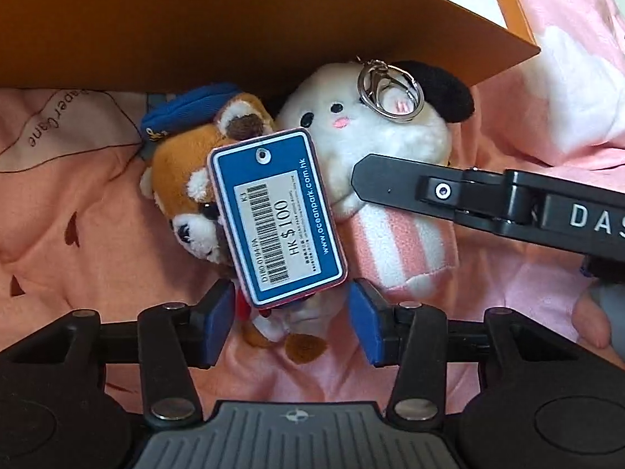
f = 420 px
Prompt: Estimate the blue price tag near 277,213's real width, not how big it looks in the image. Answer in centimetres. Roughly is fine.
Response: I'd say 4 cm.

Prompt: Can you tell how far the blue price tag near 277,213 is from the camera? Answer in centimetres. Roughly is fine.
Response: Looks like 15 cm.

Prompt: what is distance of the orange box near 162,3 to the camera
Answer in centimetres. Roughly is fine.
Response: I'd say 14 cm.

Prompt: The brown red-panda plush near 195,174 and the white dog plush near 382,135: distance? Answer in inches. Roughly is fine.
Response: Looks like 3 in.

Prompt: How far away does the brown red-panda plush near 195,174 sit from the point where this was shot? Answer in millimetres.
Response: Depth: 155 mm.

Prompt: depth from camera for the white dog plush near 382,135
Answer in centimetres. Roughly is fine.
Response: 17 cm or so.

